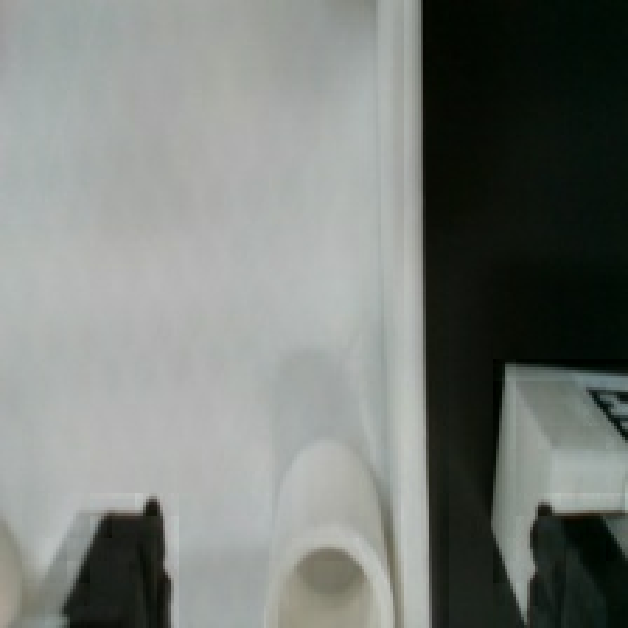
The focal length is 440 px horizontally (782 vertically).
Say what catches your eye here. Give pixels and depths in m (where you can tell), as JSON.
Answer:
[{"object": "leg", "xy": [329, 500], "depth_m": 0.115}, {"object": "round corner socket", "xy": [337, 562]}]

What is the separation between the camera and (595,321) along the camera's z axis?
4.99 inches

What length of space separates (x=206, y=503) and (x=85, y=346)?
4.4cm

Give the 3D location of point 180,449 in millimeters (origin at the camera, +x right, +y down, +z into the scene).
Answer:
(-42, 24, 134)

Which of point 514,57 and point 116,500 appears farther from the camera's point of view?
point 116,500

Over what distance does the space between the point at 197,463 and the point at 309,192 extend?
58 mm

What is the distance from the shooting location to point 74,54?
11.7 cm

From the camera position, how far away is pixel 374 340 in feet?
0.424

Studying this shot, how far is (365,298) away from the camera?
0.127 m

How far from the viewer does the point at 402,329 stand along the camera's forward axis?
12.7cm

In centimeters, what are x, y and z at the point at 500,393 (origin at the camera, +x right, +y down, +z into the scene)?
(5.3, 1.4, 13.0)

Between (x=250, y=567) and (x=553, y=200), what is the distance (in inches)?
4.26

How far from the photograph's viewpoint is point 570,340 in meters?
0.128

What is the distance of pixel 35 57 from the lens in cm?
11.7

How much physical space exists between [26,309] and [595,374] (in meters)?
0.163

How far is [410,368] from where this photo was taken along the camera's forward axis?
0.128 metres
